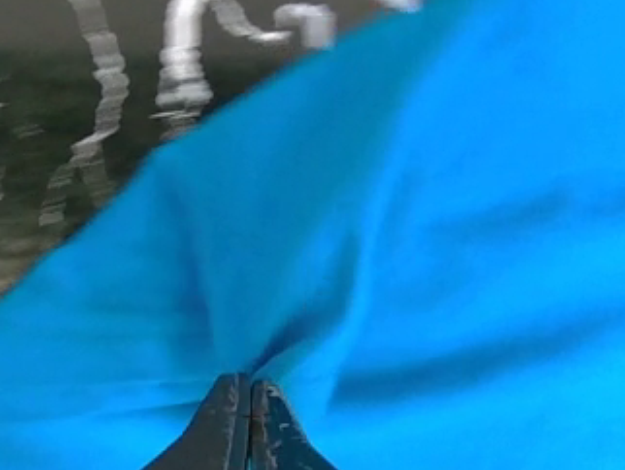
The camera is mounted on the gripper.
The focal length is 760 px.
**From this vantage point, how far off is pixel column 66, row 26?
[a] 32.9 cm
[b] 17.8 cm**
b

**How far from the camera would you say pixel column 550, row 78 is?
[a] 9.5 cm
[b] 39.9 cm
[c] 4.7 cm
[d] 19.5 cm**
d

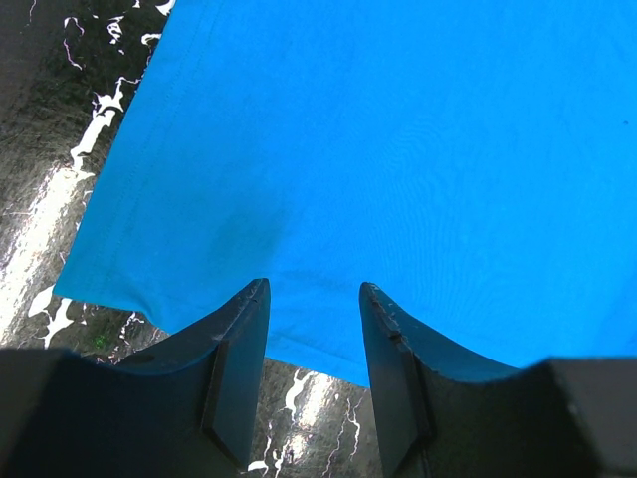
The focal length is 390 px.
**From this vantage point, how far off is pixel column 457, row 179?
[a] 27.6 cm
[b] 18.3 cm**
a

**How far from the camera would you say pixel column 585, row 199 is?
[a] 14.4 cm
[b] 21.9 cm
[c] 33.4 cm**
c

